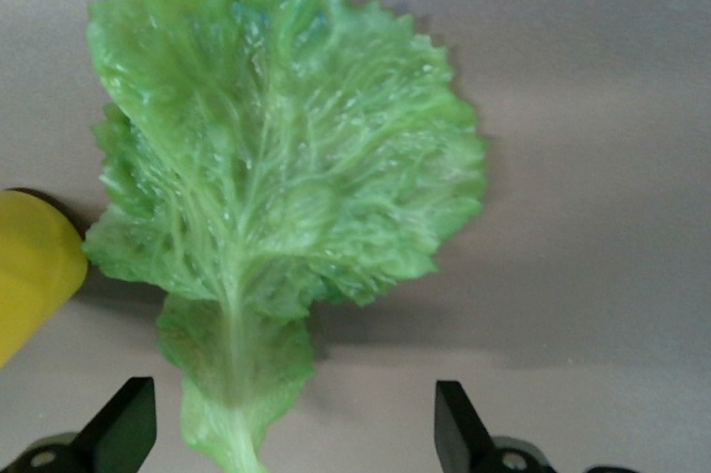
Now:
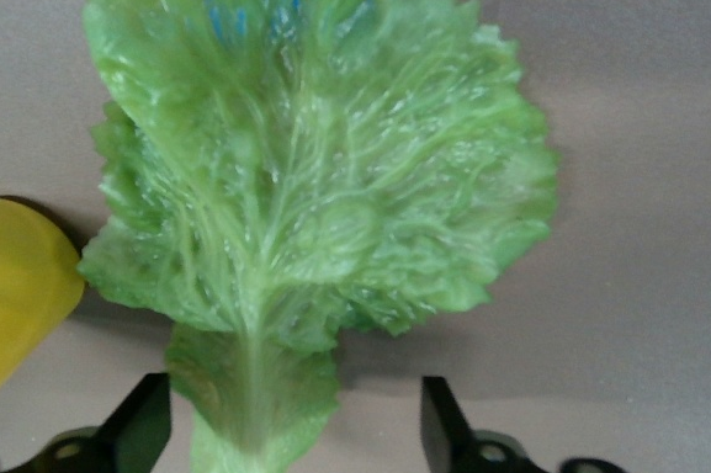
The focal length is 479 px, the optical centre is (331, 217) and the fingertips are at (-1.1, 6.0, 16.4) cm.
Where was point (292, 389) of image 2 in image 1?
[271, 354]
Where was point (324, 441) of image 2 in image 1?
[305, 409]
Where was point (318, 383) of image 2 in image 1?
[294, 350]
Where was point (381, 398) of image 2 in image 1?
[354, 367]
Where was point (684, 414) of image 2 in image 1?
[620, 373]
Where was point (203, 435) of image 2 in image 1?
[192, 397]
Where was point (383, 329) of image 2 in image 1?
[351, 300]
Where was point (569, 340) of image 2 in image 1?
[515, 308]
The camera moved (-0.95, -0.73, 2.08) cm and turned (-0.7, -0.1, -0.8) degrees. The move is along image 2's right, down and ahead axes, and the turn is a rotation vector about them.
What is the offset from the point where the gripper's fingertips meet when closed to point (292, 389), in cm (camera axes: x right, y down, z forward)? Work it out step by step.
In image 1: (271, 354)
Lens distortion: small
Corrected for the turn = (271, 354) rotated by (0.7, 0.1, 0.8) degrees = (270, 347)
Shift in y = 347 - 389 = -42 px
Pixels from centre = 347 - 217 = 130 px
Depth = (focal length × move down - pixels from centre × move ahead) / shift = (479 × (-0.73) - 130 × 2.08) / (-42) = (-349.67 - 270.4) / (-42) = -620.07 / (-42) = 14.8 cm
Right of the camera = (x - centre x) × depth / focal length = (292 - 331) × 14.8 / 479 = -1.2 cm
Down from the camera = (y - centre y) × depth / focal length = (389 - 217) × 14.8 / 479 = 5.3 cm
From the fingertips = (right, down, depth) - fingertips = (-1.2, 5.3, 14.8) - (-1.1, 6.0, 16.4) = (-0.1, -0.7, -1.6) cm
Is that point where the fingertips would close? yes
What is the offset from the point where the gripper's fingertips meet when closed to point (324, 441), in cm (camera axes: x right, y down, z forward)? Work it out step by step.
In image 1: (305, 409)
Lens distortion: small
Corrected for the turn = (305, 409) rotated by (0.7, 0.1, 0.8) degrees = (303, 402)
Shift in y = 402 - 441 = -39 px
Pixels from centre = 402 - 217 = 185 px
Depth = (focal length × move down - pixels from centre × move ahead) / shift = (479 × (-0.73) - 185 × 2.08) / (-39) = (-349.67 - 384.8) / (-39) = -734.47 / (-39) = 18.8 cm
Right of the camera = (x - centre x) × depth / focal length = (324 - 331) × 18.8 / 479 = -0.3 cm
Down from the camera = (y - centre y) × depth / focal length = (441 - 217) × 18.8 / 479 = 8.8 cm
From the fingertips = (right, down, depth) - fingertips = (-0.3, 8.8, 18.8) - (-1.1, 6.0, 16.4) = (0.8, 2.8, 2.4) cm
Is that point where the fingertips would close? no
